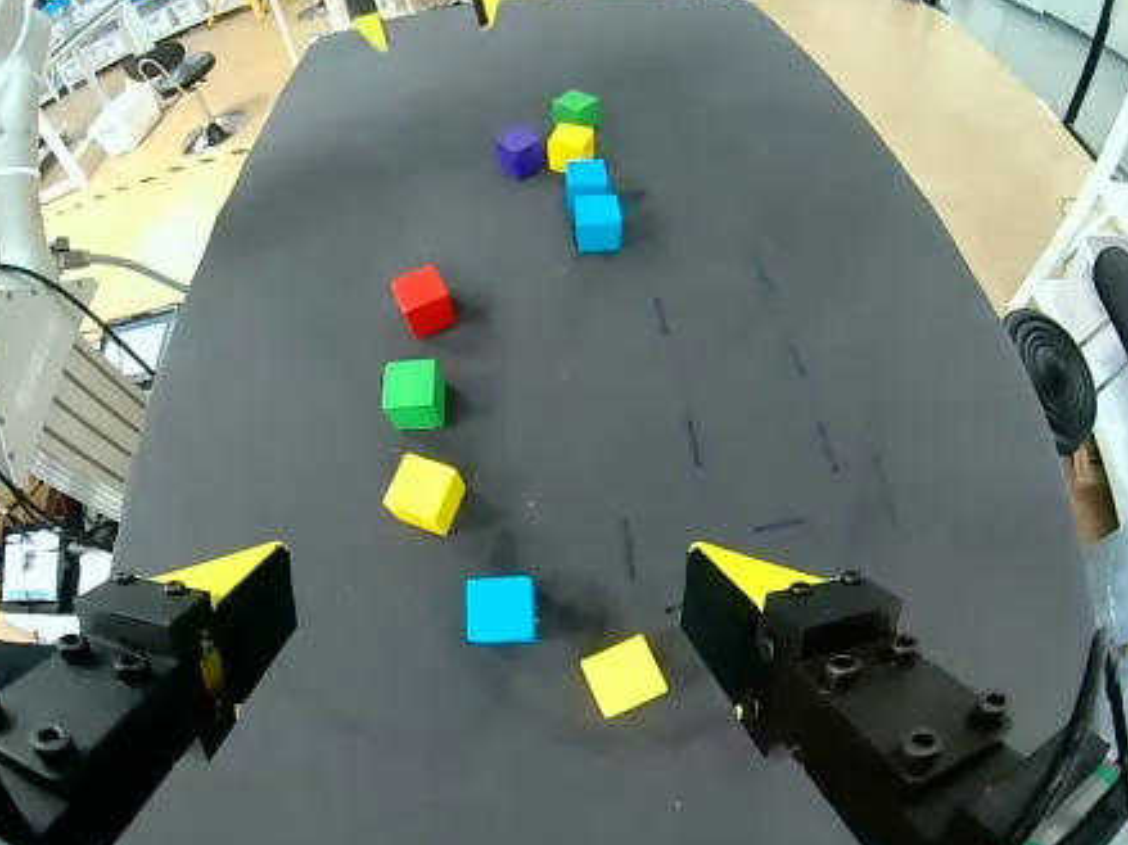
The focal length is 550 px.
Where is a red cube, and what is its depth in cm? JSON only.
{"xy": [420, 291], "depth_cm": 33.9}
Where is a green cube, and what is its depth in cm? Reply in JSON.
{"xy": [414, 381], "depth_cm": 30.3}
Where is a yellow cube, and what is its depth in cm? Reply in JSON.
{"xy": [425, 494], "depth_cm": 26.5}
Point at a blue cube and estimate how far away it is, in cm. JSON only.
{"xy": [499, 599], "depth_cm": 23.1}
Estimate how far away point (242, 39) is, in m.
2.79
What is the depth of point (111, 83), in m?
3.00
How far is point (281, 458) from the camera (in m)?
0.32
